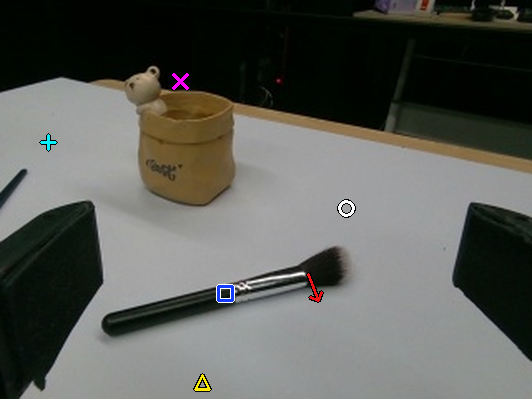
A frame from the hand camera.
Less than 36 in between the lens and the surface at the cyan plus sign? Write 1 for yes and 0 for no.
1
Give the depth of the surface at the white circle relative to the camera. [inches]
12.2
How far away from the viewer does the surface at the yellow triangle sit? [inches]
6.8
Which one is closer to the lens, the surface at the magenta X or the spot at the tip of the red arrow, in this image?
spot at the tip of the red arrow
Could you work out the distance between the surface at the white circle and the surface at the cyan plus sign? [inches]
13.5
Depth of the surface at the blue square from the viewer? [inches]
8.2
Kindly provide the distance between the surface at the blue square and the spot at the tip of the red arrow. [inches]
2.3
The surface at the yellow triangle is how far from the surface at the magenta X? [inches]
60.0
